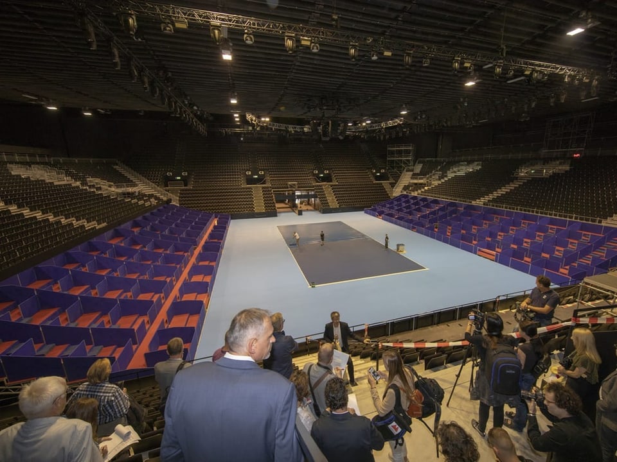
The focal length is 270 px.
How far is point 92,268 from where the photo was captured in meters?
8.95

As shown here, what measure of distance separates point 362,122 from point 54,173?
20.5 metres

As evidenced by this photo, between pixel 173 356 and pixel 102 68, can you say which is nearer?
pixel 173 356

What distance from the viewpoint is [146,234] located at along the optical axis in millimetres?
12359

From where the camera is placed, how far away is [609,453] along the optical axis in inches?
96.5

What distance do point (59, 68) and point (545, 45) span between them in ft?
50.0

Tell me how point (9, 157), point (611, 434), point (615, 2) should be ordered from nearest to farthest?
1. point (611, 434)
2. point (615, 2)
3. point (9, 157)

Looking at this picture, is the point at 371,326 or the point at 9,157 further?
the point at 9,157

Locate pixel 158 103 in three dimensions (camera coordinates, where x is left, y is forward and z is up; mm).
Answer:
(8195, 14688, 6967)

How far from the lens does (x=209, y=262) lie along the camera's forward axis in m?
11.1

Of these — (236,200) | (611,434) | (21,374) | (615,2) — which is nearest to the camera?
(611,434)

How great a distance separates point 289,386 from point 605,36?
37.7 feet

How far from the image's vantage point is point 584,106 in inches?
619

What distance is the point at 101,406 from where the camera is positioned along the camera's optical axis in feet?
9.02

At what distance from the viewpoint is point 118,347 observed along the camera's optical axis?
19.3ft

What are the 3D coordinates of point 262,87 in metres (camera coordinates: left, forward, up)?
(1.97, 11.55, 6.17)

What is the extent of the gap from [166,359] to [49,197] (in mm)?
11266

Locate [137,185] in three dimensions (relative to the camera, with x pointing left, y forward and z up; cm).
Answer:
(1298, 2039, 348)

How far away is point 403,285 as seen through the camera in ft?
31.5

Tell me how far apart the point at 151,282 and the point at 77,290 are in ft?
6.50

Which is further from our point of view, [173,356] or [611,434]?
[173,356]

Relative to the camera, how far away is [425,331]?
255 inches

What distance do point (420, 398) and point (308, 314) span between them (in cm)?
551
